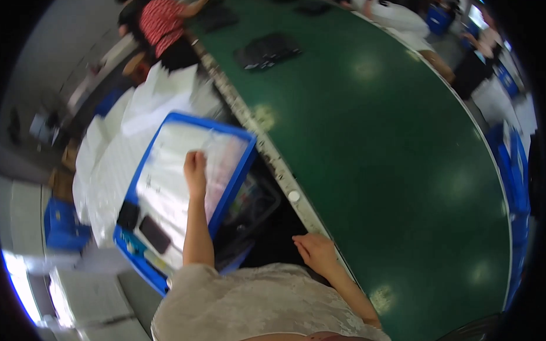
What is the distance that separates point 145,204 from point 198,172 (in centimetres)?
32.5

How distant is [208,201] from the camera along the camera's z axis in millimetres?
447

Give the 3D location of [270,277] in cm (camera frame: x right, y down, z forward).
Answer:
(-0.4, 21.3, 31.3)

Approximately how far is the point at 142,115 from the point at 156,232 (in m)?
0.514

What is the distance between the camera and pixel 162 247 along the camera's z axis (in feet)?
1.611

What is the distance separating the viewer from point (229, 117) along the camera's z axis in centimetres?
77.2

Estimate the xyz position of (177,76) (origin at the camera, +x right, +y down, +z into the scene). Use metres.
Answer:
(-0.489, -0.490, 0.743)

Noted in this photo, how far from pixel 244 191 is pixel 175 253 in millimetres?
359

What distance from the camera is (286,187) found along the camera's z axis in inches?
18.91

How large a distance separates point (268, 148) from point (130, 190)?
1.808 feet

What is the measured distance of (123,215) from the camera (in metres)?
0.505

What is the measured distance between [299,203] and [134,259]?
2.027 feet

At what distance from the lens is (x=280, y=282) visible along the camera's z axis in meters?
0.296

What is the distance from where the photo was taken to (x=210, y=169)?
447 millimetres

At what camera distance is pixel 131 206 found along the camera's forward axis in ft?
1.703

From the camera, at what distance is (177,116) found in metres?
0.600

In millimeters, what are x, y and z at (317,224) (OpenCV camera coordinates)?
(114, 138, 440)
